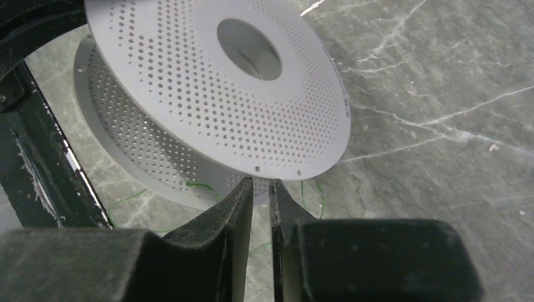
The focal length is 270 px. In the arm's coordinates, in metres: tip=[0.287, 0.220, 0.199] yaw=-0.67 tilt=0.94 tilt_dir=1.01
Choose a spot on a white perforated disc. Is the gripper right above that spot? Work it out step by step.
White perforated disc: at (219, 63)
Where the gripper would land: (261, 184)
Gap right in the picture ≈ -0.025 m
Gap up in the picture ≈ 0.069 m
Picture right, in the arm's axes = (cos(yaw), sin(yaw)) = (cos(-0.67), sin(-0.67)) = (0.784, -0.621)
Picture up, in the arm's axes = (-sin(yaw), cos(yaw)) = (0.621, 0.784)
Move = gap right × picture right + gap up × picture up = -0.025 × (0.784, -0.621) + 0.069 × (0.621, 0.784) = (0.023, 0.070) m
New position = tip + move = (0.287, 0.220) + (0.023, 0.070) = (0.310, 0.290) m
Length of the move = √(0.023² + 0.070²) = 0.074 m
Lined up (within 0.02 m)? 0.074 ≥ 0.02, so no
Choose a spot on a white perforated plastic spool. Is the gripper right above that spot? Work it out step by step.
White perforated plastic spool: at (158, 160)
Where the gripper would land: (261, 184)
Gap right in the picture ≈ -0.074 m
Gap up in the picture ≈ 0.013 m
Picture right, in the arm's axes = (cos(yaw), sin(yaw)) = (cos(-0.67), sin(-0.67)) = (0.784, -0.621)
Picture up, in the arm's axes = (-sin(yaw), cos(yaw)) = (0.621, 0.784)
Move = gap right × picture right + gap up × picture up = -0.074 × (0.784, -0.621) + 0.013 × (0.621, 0.784) = (-0.050, 0.056) m
New position = tip + move = (0.287, 0.220) + (-0.050, 0.056) = (0.237, 0.276) m
Length of the move = √((-0.050)² + 0.056²) = 0.075 m
Lined up (within 0.02 m)? 0.075 ≥ 0.02, so no
